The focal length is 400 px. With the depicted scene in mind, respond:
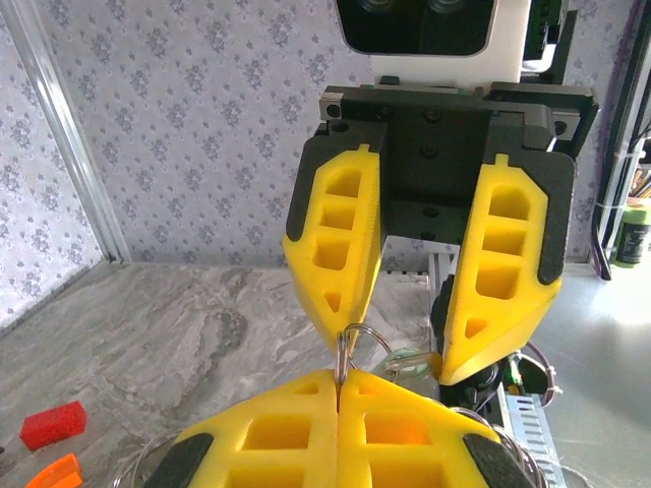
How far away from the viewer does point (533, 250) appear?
0.362 ft

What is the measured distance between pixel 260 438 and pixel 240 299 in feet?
2.188

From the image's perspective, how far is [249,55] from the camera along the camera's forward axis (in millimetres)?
692

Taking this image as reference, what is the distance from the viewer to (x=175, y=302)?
72.7 centimetres

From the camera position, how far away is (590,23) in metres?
0.573

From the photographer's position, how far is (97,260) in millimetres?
920

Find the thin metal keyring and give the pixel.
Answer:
(352, 344)

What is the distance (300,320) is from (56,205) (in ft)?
1.891

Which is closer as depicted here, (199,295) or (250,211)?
(199,295)

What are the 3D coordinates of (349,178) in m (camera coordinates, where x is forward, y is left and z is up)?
(0.133, -0.006, 0.022)

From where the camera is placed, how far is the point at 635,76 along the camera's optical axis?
1.860 ft

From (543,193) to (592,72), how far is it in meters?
0.640

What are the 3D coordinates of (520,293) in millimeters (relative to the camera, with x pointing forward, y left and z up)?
(107, -51, -13)

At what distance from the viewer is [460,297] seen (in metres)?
0.109

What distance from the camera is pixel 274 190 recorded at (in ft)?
2.657

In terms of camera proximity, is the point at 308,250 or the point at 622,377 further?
the point at 622,377

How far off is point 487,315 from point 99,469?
0.519 m

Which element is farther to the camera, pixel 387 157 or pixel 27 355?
pixel 27 355
